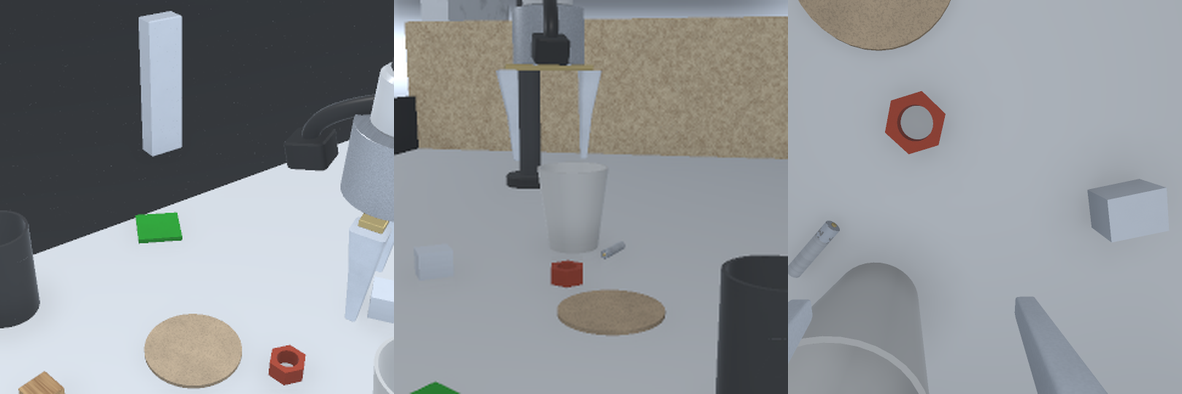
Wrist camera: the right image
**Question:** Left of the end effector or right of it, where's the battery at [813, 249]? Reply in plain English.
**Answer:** Relative to the gripper, the battery at [813, 249] is on the left.

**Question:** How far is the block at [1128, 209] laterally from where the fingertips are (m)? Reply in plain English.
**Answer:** Measured sideways from the fingers, the position of the block at [1128, 209] is 0.120 metres to the right.

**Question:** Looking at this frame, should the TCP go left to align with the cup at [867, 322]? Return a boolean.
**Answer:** True

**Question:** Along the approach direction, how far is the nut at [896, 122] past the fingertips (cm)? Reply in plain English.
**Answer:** For the fingertips to be even with the nut at [896, 122], the arm must advance 10.4 centimetres.

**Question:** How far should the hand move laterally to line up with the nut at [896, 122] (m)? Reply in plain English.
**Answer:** Relative to the jaws, the side-to-side position of the nut at [896, 122] is 0.017 metres to the left.

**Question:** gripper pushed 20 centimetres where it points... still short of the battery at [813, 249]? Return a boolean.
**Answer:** False

